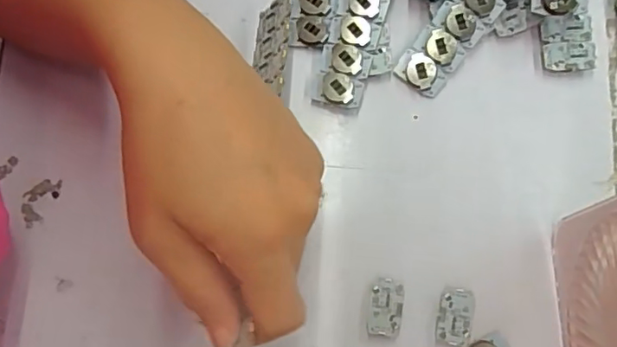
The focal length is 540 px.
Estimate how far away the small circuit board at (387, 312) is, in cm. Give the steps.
Edges: (388, 278), (381, 338)
True span ~ 3.3 cm
Span in pixels = sqrt((388 - 381)**2 + (338 - 278)**2) = 60 px
Distance from the camera = focal length * true span / span in pixels = 540 * 3.3 / 60 = 29.7 cm
